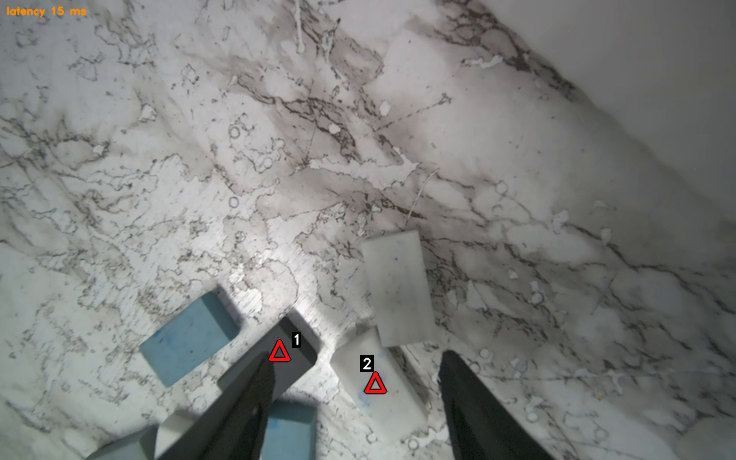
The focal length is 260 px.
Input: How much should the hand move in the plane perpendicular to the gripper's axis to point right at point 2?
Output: I'd say 0.7 centimetres right and 2.8 centimetres down.
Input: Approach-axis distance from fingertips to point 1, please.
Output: Looks like 2.2 centimetres.
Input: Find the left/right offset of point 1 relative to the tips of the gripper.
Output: Just about 3.9 centimetres left.
